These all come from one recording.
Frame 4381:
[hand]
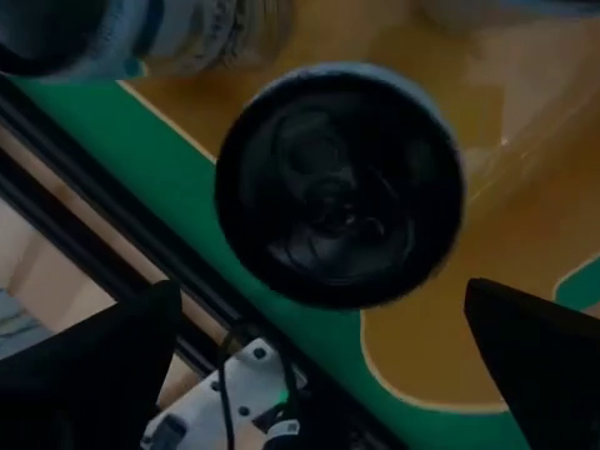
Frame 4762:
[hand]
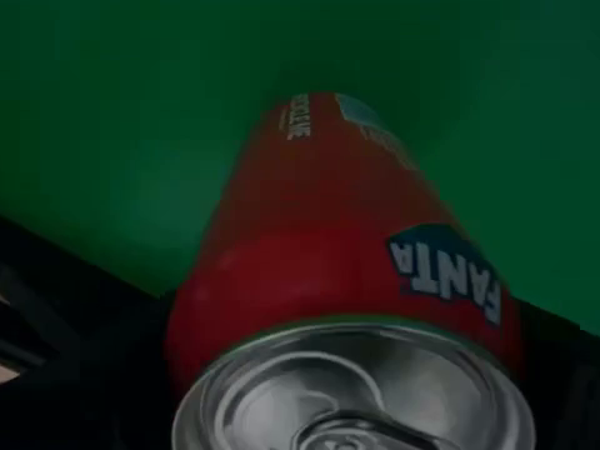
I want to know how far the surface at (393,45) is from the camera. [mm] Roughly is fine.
about 139 mm

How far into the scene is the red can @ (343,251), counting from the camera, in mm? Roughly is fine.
about 63 mm

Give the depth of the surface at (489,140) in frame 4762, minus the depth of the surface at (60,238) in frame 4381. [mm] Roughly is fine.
-142 mm

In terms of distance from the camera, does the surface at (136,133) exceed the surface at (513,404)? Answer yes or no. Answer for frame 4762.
yes

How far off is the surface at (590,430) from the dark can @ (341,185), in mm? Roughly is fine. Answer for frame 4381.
about 63 mm

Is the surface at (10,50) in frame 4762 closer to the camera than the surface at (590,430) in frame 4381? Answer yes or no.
no

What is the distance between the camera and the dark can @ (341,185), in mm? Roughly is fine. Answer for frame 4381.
about 90 mm

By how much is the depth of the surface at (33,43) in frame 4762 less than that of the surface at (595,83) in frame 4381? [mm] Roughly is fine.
64 mm

